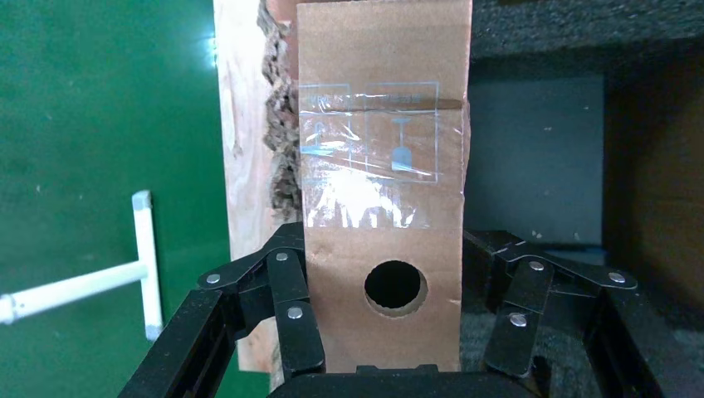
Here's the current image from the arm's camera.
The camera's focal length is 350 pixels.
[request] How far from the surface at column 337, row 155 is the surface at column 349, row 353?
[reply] About 7.0cm
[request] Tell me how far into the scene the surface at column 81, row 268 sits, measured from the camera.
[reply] About 37.7cm
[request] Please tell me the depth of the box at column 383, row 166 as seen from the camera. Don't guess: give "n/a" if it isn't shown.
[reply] About 11.7cm
